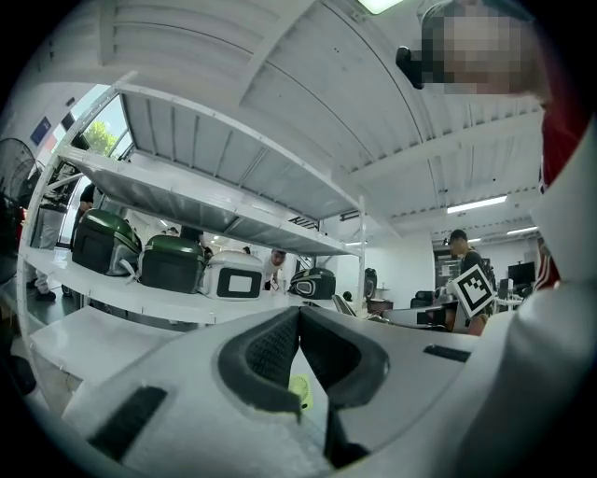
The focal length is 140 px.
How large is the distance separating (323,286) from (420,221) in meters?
3.401

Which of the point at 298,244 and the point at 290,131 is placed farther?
the point at 290,131

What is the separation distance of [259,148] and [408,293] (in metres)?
4.948

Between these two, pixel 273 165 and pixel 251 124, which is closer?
pixel 273 165

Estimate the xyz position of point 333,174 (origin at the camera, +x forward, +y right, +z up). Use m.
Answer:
(1.933, 0.513, 0.941)

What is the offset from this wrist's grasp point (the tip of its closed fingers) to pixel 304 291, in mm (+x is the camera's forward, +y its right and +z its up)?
(991, 41, -384)

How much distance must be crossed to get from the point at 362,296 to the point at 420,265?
153.92 inches

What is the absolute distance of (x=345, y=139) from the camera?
1.583m

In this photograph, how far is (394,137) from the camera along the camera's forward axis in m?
1.361

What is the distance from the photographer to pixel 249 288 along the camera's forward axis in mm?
707

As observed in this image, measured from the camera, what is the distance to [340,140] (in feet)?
5.276

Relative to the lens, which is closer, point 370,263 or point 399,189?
point 399,189

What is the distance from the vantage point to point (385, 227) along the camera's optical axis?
3.447 m

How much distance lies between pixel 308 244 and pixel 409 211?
3.359 meters

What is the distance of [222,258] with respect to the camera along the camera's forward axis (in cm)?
63.9

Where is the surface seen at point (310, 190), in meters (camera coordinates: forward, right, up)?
(1.096, 0.093, 0.379)

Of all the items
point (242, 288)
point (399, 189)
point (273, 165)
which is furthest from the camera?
point (399, 189)

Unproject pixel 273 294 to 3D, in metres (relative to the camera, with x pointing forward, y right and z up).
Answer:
(1.027, -0.190, -0.434)

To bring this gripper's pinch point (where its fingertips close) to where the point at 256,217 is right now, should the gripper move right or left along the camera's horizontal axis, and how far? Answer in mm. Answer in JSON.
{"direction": "left", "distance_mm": 189}

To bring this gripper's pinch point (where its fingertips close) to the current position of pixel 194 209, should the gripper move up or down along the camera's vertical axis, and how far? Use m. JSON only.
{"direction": "up", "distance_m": 0.202}

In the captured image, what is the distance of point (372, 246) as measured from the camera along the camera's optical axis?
4.657m

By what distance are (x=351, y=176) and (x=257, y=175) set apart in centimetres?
179.0

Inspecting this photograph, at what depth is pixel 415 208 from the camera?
2736mm

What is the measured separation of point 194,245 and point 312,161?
1726 mm

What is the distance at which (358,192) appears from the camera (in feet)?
8.026

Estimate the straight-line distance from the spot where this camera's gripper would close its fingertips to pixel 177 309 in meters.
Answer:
0.512

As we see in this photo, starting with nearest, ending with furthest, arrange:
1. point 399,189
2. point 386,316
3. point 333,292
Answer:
1. point 386,316
2. point 333,292
3. point 399,189
